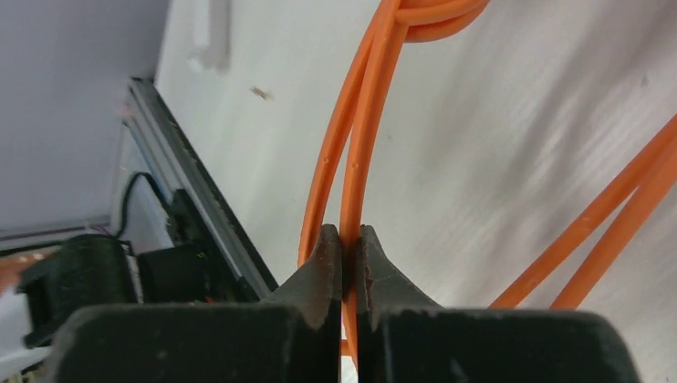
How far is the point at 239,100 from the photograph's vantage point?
0.361m

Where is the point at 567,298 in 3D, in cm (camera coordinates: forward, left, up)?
(16.6, -9.9, -4.6)

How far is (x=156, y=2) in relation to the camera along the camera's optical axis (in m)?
0.518

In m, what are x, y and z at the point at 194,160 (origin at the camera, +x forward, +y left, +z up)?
(0.450, 0.161, 0.036)

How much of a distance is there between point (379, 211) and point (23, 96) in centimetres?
51.5

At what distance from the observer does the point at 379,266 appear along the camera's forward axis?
10.0 centimetres

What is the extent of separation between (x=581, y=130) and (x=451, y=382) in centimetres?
16.8

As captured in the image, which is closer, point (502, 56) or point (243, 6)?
point (502, 56)

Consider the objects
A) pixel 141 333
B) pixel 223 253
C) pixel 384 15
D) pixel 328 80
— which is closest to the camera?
pixel 141 333

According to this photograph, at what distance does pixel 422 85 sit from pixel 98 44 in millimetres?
484

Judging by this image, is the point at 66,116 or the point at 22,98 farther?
the point at 66,116

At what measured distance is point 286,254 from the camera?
1.088 ft

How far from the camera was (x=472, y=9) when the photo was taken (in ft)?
0.352

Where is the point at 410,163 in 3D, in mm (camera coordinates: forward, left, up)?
(230, -42, 16)

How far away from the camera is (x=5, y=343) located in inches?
12.68

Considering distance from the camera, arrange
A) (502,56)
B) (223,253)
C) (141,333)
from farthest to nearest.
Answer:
1. (223,253)
2. (502,56)
3. (141,333)

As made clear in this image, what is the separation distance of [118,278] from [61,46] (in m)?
0.336

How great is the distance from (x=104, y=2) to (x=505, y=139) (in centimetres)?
51.7

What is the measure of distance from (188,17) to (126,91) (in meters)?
0.225

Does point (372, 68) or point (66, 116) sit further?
point (66, 116)

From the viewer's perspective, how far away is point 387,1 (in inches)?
4.04

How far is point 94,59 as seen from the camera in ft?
1.730

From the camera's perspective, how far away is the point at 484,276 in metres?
0.203
